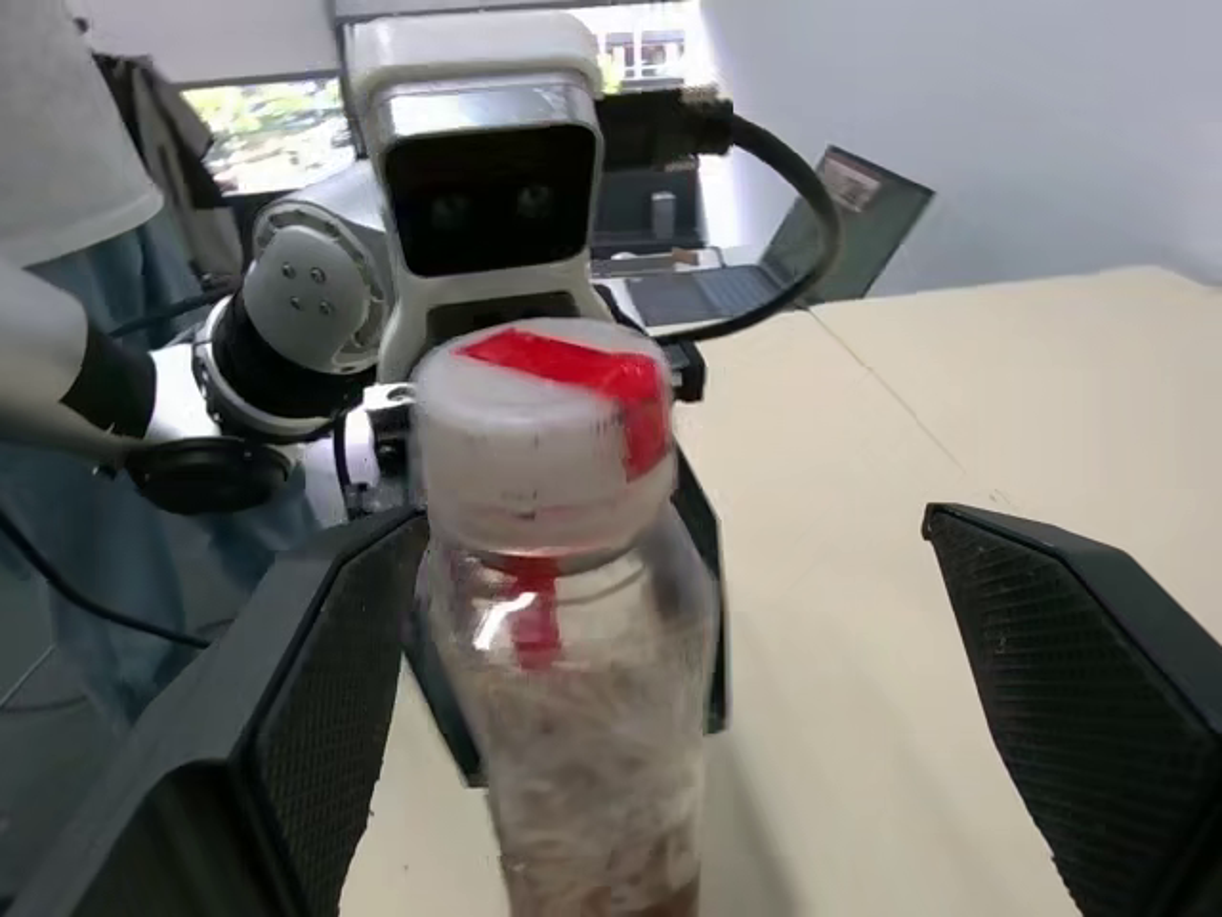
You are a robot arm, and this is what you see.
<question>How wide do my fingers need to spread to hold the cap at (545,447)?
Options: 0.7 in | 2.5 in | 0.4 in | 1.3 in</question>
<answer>1.3 in</answer>
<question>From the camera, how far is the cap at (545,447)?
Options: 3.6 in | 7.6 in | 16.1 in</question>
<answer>3.6 in</answer>
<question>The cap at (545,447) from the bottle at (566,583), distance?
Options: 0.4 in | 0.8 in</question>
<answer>0.8 in</answer>
